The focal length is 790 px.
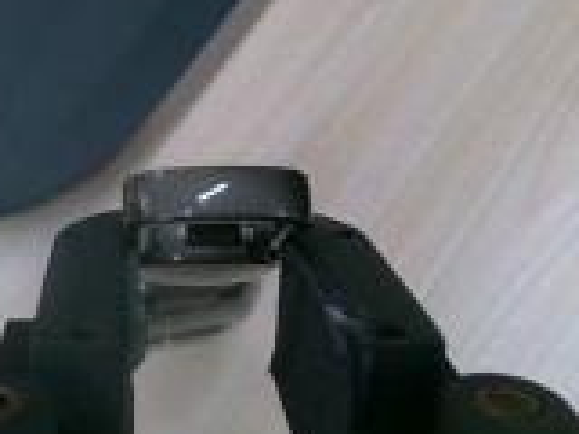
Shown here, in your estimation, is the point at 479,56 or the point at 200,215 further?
the point at 479,56

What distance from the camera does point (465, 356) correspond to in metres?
0.256

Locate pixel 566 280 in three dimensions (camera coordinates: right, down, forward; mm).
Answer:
(84, 20, 265)

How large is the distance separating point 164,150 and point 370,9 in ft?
0.252

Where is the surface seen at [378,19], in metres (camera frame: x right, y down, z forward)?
(0.026, -0.060, 0.251)

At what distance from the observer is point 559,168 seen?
26.5cm

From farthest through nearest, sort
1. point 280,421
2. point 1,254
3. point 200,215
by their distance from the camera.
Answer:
point 280,421, point 1,254, point 200,215

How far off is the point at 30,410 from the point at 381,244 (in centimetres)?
19.1

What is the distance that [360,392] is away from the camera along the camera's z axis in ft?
0.261

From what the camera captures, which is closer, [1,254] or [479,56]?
[1,254]

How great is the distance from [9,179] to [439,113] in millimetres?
133

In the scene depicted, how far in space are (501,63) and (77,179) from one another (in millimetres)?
135

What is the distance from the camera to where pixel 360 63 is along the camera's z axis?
24.9 centimetres

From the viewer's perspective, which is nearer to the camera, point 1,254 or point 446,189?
point 1,254

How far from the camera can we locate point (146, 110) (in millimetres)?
230

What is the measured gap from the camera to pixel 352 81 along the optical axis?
249 millimetres

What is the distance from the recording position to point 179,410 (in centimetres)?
23.3

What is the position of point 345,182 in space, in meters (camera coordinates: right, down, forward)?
(0.016, -0.010, 0.248)

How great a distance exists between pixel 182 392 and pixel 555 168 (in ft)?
0.442

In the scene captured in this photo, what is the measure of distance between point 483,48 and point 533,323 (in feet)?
0.284

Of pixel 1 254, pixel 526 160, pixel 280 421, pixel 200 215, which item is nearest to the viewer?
pixel 200 215

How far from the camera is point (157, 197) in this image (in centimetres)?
11.7

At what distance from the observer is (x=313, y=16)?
24.6 centimetres
